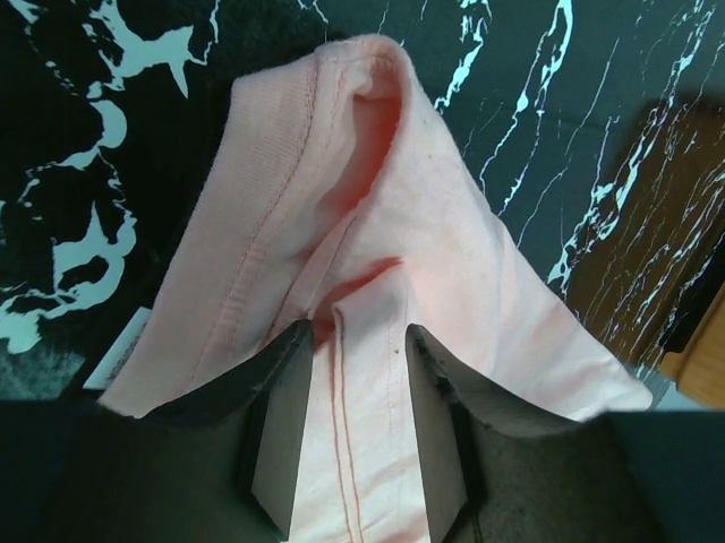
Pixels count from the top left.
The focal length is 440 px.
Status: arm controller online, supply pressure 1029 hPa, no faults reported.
Q: distance between point (192, 132) and the shirt at pixel (374, 204) in millimeters?

Best guess: 55 mm.

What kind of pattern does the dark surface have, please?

White, marble-like veins

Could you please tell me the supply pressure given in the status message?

The supply pressure is 1029 hPa.

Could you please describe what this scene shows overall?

A piece of pale pink fabric with stitched seams lies crumpled on a dark surface with white, marble-like veins. Two dark gripper fingers reach in from the bottom edge, over the fabric. A brown and black object is partly visible at the right edge.

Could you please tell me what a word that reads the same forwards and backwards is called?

A palindrome

